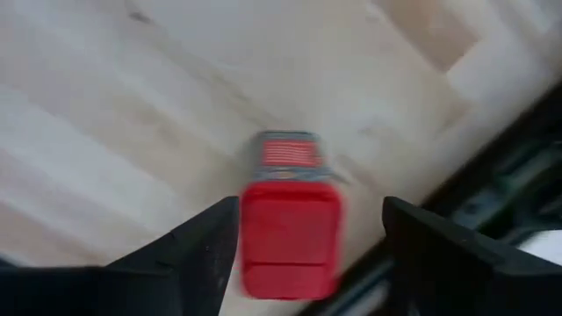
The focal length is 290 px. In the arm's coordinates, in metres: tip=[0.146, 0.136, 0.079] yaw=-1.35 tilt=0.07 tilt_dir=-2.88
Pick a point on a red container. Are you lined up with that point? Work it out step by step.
Red container: pixel (290, 237)
Where the gripper would land: (310, 180)
Offset right in the image ≈ -0.010 m
Offset up in the image ≈ -0.024 m
Image right, in the arm's axes = (cos(yaw), sin(yaw)) = (cos(-1.35), sin(-1.35)) = (0.219, -0.976)
Image up, in the arm's axes = (-sin(yaw), cos(yaw)) = (0.976, 0.219)
Move = offset right × image right + offset up × image up = -0.010 × (0.219, -0.976) + (-0.024) × (0.976, 0.219) = (-0.026, 0.005) m
New position = tip + move = (0.146, 0.136) + (-0.026, 0.005) = (0.120, 0.141) m
Distance to move = √((-0.026)² + 0.005²) = 0.026 m
Lined up (within 0.02 m)? 0.026 ≥ 0.02, so no
